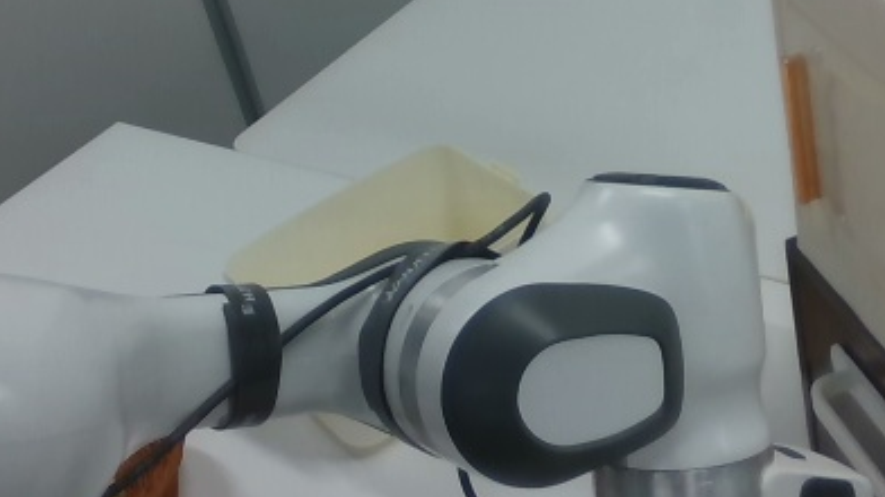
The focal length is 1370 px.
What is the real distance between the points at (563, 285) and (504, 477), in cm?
8.4
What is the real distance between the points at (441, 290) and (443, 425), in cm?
6.4
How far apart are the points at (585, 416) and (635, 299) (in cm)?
5.7
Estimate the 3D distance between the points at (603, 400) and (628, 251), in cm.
6.8
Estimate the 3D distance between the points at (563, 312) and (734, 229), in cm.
10.1
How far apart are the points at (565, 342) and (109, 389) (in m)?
0.18
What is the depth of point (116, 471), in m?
0.52
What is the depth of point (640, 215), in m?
0.60
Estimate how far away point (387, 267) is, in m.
0.67
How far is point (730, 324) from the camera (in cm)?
61.4
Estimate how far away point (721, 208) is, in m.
0.62
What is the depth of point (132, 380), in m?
0.54
